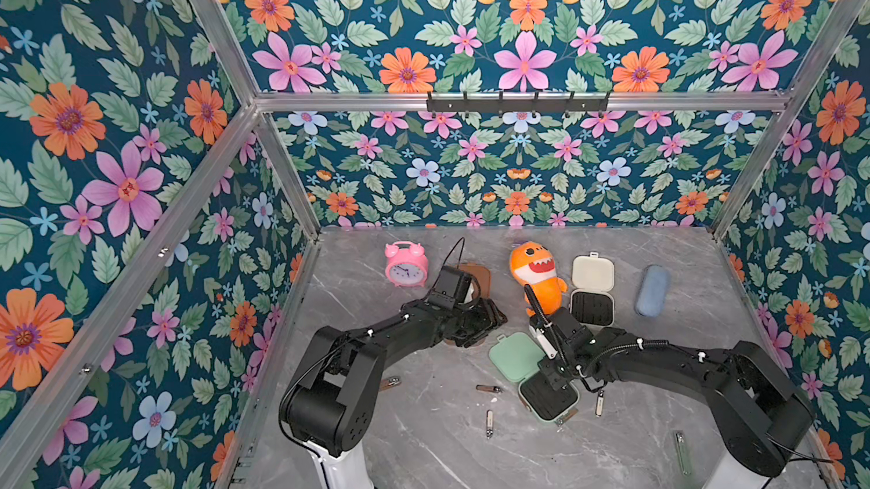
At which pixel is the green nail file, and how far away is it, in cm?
(682, 448), 83.7 cm
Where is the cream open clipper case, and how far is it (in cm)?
(592, 275), 111.3 cm
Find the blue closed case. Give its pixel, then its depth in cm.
(654, 282), 108.8 cm
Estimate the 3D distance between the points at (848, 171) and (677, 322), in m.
0.455
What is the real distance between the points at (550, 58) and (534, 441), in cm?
79.2
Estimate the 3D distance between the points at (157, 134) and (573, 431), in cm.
92.7
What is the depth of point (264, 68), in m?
0.903
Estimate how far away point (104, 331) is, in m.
0.572
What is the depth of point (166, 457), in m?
0.737
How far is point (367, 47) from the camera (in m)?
0.868
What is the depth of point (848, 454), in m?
0.831
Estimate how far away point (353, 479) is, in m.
0.600
